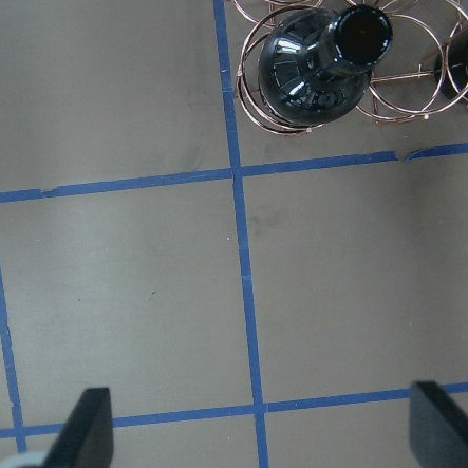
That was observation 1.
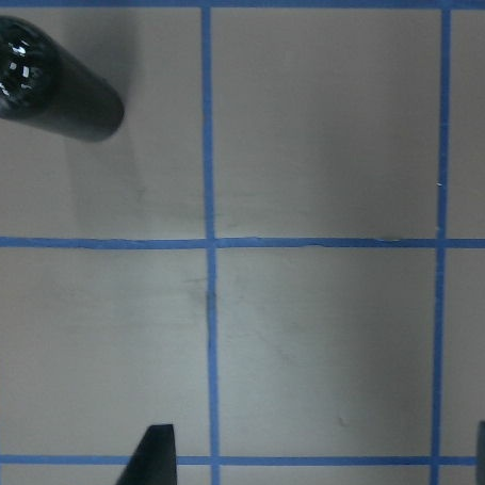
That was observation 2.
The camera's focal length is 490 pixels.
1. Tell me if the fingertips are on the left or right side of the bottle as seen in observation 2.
Right.
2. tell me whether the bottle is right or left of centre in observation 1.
Right.
